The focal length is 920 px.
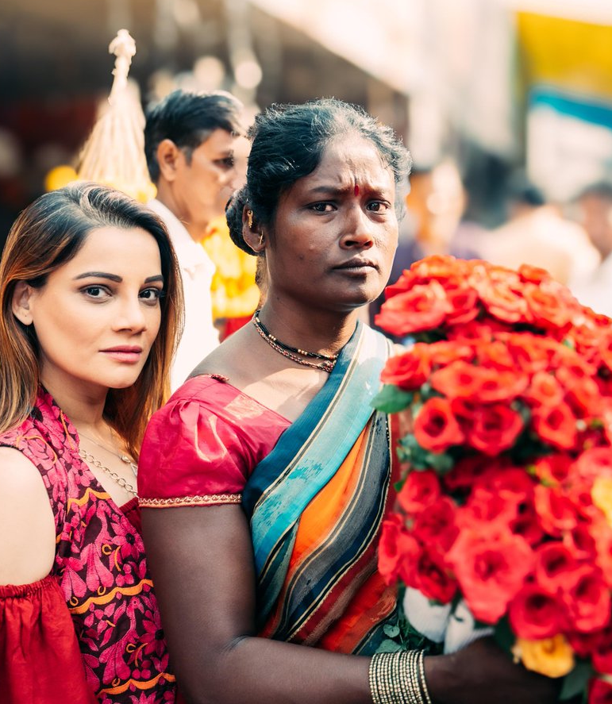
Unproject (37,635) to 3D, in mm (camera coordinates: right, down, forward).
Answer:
(-461, 487, 1561)

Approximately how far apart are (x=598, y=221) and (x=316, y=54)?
4204 millimetres

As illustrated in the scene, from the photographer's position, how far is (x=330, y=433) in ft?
5.16

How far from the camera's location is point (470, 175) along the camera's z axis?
41.9ft

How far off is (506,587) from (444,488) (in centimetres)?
18

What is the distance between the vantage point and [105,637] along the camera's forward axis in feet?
5.40

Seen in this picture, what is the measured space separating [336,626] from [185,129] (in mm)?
1731

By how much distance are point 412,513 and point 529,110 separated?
452 inches

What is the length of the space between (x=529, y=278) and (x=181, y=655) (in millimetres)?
847

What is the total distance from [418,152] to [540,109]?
9.36ft

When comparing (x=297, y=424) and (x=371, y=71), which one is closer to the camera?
(x=297, y=424)

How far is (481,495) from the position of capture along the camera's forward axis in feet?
4.14

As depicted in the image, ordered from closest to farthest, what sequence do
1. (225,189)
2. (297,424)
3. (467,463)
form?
1. (467,463)
2. (297,424)
3. (225,189)

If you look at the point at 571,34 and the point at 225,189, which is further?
the point at 571,34

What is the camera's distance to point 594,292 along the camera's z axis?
5.90 metres

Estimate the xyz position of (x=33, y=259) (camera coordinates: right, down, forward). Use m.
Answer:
(-0.52, -0.18, 1.77)

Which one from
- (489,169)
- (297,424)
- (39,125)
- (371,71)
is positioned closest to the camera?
(297,424)

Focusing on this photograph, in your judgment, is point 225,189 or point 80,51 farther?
point 80,51

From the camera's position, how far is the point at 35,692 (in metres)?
1.55

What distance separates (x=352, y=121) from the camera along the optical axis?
1691 millimetres

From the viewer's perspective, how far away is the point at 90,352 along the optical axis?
177 centimetres

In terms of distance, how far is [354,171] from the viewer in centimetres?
164

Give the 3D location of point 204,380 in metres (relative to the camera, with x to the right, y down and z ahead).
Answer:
(-0.18, 0.05, 1.64)
